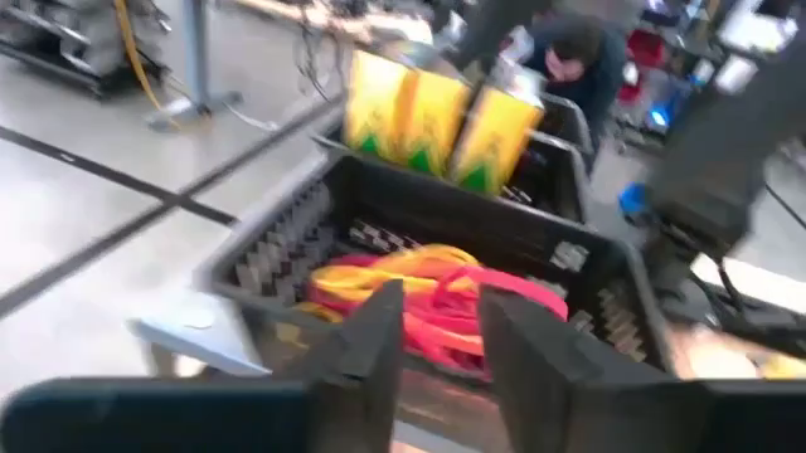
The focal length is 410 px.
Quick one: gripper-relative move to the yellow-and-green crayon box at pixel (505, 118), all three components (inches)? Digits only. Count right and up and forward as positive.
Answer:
1.6, 1.5, 4.6
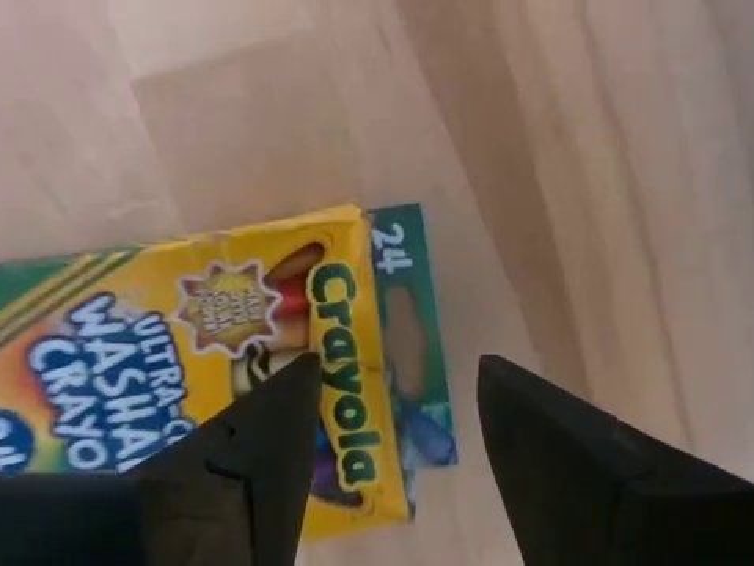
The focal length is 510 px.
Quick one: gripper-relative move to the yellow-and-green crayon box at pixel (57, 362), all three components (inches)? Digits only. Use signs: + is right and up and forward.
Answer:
-2.9, 0.1, -0.1
